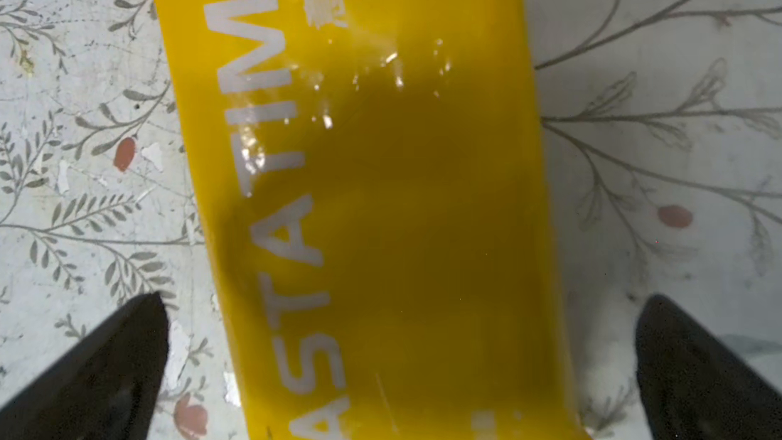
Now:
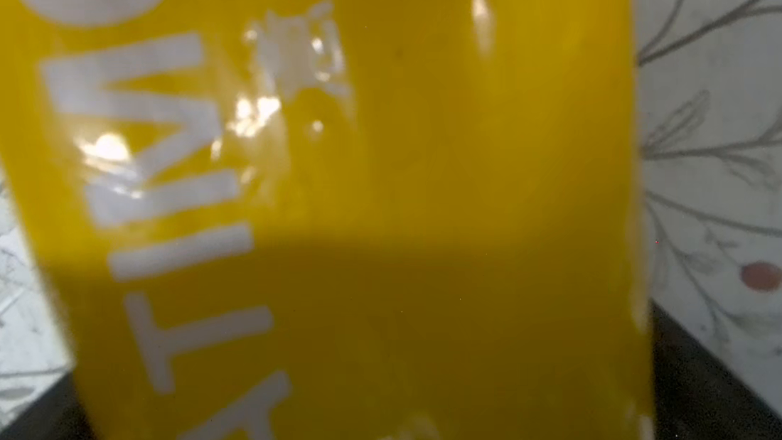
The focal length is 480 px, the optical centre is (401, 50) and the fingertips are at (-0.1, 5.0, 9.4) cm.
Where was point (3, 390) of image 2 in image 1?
[137, 253]
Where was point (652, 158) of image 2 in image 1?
[591, 120]
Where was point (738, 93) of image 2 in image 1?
[659, 75]
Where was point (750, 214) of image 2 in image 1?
[667, 168]
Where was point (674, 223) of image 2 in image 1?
[607, 171]
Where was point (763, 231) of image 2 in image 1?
[677, 181]
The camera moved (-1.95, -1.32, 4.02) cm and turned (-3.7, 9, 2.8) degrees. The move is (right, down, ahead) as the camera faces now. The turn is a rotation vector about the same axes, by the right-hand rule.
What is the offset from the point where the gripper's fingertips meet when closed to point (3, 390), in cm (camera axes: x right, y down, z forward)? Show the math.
Same point in image 1: (137, 253)
Lens distortion: small
With the camera's turn undone = (137, 253) rotated by (3.7, -9, -2.8) degrees = (49, 252)
Shift in y = 252 - 390 = -138 px
Pixels from centre = 252 - 50 = 202 px
Depth = (focal length · move down - pixels from centre · move ahead) / shift = (480 · (-1.32) - 202 · 4.02) / (-138) = (-633.6 - 812.04) / (-138) = -1445.64 / (-138) = 10.5 cm
Right of the camera ≈ -8.8 cm
Down from the camera ≈ 7.0 cm
Offset = (right, down, depth) - fingertips = (-8.8, 7.0, 10.5) - (-0.1, 5.0, 9.4) = (-8.7, 2.0, 1.1) cm
Between the fingers? no
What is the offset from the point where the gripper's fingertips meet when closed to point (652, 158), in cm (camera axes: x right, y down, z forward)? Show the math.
Same point in image 1: (591, 120)
Lens distortion: small
With the camera's turn undone = (591, 120) rotated by (3.7, -9, -2.8) degrees = (510, 79)
Shift in x = 510 - 652 = -142 px
Pixels from centre = 510 - 401 = 109 px
Depth = (focal length · move right - pixels from centre · move ahead) / shift = (480 · (-1.95) - 109 · 4.02) / (-142) = (-936 - 438.18) / (-142) = -1374.18 / (-142) = 9.7 cm
Right of the camera ≈ 5.1 cm
Down from the camera ≈ 2.0 cm
Offset = (right, down, depth) - fingertips = (5.1, 2.0, 9.7) - (-0.1, 5.0, 9.4) = (5.2, -3.0, 0.3) cm
Between the fingers? no
